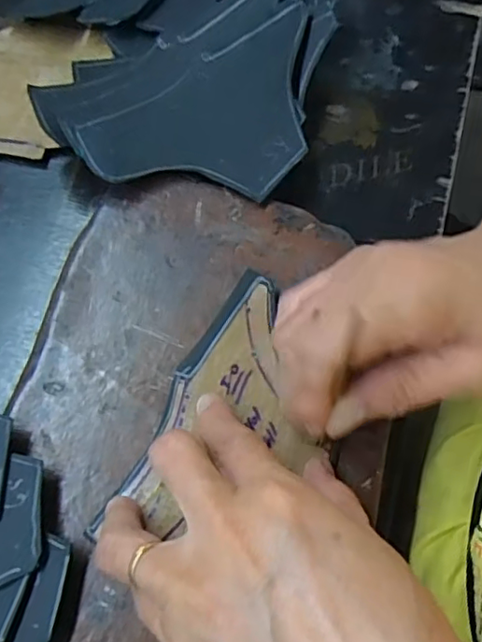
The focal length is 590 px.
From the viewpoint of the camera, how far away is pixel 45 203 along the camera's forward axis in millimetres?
337

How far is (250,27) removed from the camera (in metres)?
0.341

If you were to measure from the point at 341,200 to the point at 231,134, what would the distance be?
0.072 m

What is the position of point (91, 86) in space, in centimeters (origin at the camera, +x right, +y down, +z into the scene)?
(-8.2, -12.6, 33.5)

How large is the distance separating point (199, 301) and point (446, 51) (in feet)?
0.758

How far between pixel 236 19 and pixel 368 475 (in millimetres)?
253

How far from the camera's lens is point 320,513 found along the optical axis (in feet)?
0.611

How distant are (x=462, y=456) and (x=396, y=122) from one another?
197 millimetres

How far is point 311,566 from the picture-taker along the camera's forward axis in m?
0.172

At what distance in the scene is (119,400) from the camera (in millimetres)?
275

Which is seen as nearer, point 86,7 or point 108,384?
point 108,384

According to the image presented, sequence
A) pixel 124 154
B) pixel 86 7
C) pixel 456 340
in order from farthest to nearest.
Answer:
pixel 86 7, pixel 124 154, pixel 456 340

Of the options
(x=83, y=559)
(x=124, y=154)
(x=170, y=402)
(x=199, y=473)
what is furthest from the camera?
(x=124, y=154)

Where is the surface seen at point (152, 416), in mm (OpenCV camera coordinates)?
(-41, 45, 272)

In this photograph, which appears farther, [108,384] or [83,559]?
[108,384]

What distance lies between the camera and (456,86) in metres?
0.381

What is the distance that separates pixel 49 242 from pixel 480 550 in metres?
0.263

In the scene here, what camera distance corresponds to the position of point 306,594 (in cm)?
16.8

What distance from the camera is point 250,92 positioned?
33.5 centimetres

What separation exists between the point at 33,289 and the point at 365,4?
0.277 m

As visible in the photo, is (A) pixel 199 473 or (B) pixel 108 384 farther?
(B) pixel 108 384

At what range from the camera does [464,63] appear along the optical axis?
38.7 cm

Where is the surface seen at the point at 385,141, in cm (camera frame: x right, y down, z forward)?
(8.3, -10.3, 36.3)
